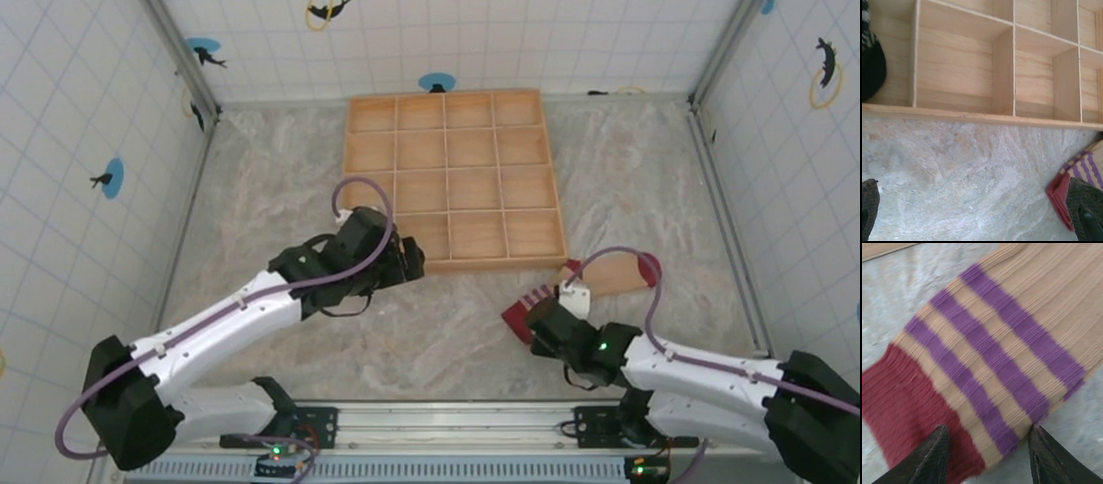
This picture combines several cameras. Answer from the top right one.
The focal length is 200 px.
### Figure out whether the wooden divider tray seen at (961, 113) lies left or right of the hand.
Left.

